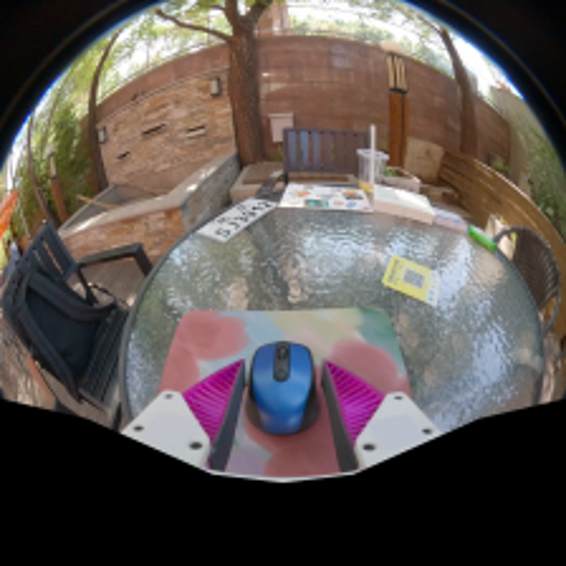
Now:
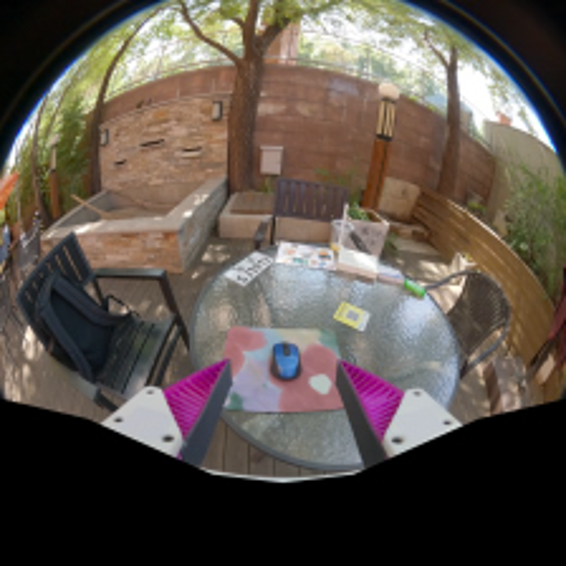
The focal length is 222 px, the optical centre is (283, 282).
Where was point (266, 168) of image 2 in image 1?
[278, 136]
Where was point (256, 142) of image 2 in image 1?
[263, 112]
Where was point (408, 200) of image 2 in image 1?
[432, 161]
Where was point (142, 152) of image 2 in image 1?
[144, 141]
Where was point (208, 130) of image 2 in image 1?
[209, 106]
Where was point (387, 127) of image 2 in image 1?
[400, 81]
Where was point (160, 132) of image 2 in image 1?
[160, 118]
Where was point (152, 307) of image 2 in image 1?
hidden
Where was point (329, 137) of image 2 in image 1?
[341, 100]
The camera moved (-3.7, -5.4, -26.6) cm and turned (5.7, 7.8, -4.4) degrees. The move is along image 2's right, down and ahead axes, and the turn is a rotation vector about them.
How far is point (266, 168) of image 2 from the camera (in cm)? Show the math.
Same point in image 1: (278, 136)
Lens distortion: too large to triangulate
Depth by eye ≈ 305.1 cm
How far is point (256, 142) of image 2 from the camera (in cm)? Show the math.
Same point in image 1: (263, 112)
Lens distortion: too large to triangulate
Depth by eye ≈ 290.3 cm
